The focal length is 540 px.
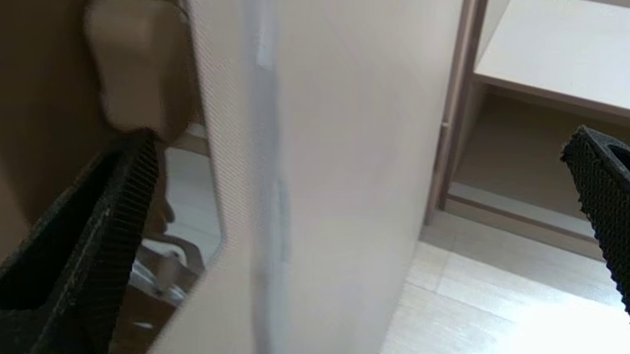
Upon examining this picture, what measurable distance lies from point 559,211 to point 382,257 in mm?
667

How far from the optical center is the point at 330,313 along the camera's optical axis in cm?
57.7

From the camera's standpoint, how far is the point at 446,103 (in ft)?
3.663

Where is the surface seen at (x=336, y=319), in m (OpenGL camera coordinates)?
(0.024, -0.159, -0.611)

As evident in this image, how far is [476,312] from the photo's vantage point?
1136 millimetres

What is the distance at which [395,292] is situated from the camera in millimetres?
1068

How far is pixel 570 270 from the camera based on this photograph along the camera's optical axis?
1.228 metres

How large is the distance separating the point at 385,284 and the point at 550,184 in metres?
0.668

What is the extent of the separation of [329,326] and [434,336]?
1.901 feet

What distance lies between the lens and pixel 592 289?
1.193 m

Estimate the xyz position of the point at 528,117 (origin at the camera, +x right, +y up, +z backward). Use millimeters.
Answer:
(579, 162, -1464)

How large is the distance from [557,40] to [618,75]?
6.05 inches

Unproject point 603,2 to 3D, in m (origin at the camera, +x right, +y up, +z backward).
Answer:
(0.729, 0.442, -1.350)

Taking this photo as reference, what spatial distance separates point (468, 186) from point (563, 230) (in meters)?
0.237

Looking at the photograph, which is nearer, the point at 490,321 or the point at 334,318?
the point at 334,318

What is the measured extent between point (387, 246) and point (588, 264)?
678 millimetres

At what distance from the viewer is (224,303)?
305 millimetres

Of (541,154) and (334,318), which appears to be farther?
(541,154)

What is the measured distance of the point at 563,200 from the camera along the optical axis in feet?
4.285

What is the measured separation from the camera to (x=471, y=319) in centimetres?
112.3
